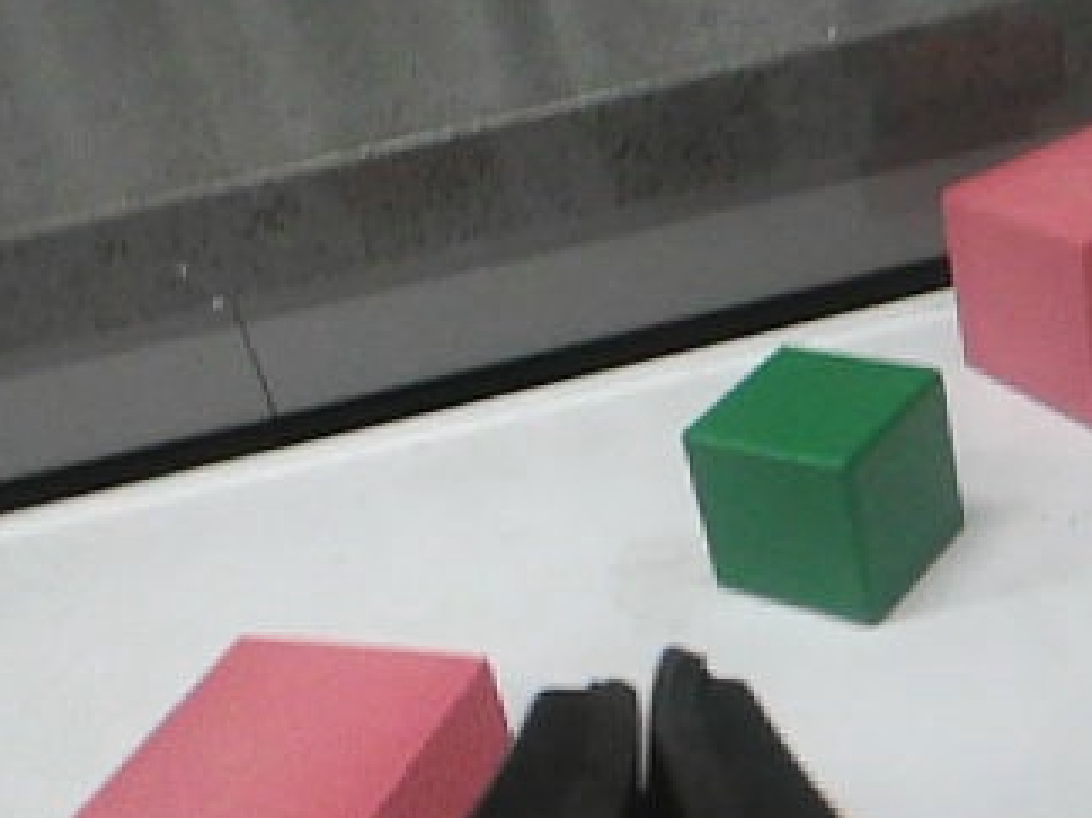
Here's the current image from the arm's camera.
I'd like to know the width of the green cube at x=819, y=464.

About 6.4 cm, judging by the image.

